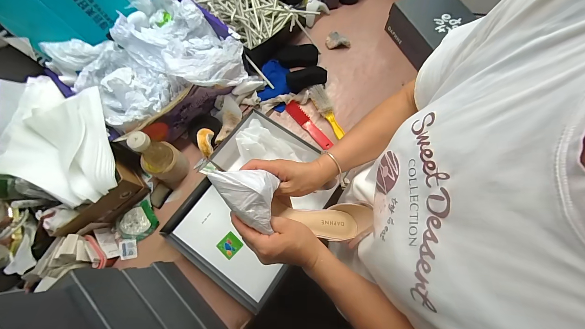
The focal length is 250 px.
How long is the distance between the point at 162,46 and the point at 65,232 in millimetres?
490

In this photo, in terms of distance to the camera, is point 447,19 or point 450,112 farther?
point 447,19

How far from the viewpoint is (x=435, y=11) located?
27.87 inches

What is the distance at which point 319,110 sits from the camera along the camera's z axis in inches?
27.76

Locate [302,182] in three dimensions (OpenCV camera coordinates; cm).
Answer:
(1.6, 2.8, 39.1)

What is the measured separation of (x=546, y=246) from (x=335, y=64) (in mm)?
716

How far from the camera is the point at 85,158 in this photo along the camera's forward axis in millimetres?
550

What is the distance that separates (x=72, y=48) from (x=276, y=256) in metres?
0.672

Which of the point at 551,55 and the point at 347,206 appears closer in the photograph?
the point at 551,55

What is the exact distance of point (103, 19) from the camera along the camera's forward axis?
0.614 meters

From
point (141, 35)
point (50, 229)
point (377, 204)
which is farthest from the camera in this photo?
point (141, 35)

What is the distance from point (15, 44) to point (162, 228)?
513 millimetres

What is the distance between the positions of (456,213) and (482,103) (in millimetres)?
99

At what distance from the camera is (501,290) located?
0.578 ft

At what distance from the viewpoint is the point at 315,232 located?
1.280 feet

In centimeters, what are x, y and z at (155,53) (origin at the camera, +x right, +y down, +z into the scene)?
(-35.5, -28.7, 64.0)

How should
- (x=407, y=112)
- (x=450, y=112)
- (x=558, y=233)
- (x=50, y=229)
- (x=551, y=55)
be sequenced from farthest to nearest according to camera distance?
(x=50, y=229) → (x=407, y=112) → (x=450, y=112) → (x=551, y=55) → (x=558, y=233)

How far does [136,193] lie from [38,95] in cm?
30.2

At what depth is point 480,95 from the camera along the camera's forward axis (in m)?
0.222

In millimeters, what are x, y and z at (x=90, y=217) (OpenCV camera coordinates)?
(-471, 123, 578)

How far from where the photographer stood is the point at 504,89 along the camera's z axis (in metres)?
0.206

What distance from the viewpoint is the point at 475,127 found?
8.49 inches

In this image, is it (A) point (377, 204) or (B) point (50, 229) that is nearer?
(A) point (377, 204)
